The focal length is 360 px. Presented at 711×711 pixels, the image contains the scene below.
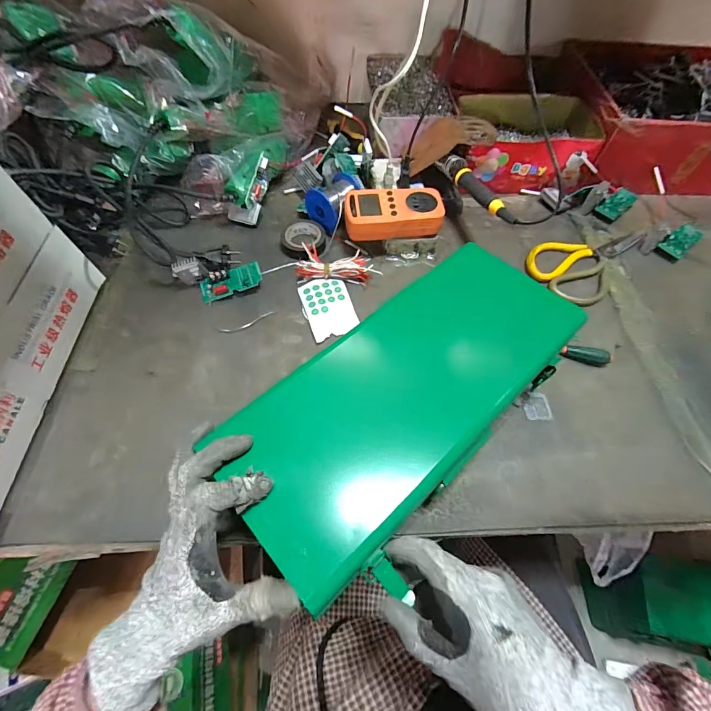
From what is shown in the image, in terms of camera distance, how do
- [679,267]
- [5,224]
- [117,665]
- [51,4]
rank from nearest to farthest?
[117,665], [5,224], [51,4], [679,267]

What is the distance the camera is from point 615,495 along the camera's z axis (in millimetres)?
359

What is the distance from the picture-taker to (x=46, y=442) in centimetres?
37.4

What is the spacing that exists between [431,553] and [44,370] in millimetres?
426

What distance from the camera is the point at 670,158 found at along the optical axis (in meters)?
0.546

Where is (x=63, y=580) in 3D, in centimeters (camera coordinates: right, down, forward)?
(-41.5, 32.0, 51.8)

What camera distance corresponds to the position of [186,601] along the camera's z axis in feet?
0.806

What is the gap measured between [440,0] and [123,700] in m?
0.928

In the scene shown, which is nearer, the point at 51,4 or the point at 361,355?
the point at 361,355

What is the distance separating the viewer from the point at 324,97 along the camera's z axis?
666mm

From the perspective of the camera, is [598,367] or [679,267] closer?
[598,367]

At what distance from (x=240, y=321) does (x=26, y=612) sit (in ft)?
1.630

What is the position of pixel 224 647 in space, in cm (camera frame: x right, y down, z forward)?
(-26.2, 58.3, 72.7)

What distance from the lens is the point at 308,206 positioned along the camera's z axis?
1.718 feet

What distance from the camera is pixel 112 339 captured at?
0.438 metres

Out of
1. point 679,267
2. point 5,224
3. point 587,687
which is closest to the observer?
point 587,687

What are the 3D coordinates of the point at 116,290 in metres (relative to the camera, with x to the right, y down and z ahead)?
(-0.315, -0.085, 0.480)

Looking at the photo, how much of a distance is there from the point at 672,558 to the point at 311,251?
1.039 m

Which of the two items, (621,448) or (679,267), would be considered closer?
(621,448)

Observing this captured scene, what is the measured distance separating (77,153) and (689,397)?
0.831 m

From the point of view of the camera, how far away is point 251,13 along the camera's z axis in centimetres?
59.2

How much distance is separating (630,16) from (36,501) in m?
1.078

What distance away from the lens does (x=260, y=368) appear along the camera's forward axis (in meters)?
0.419
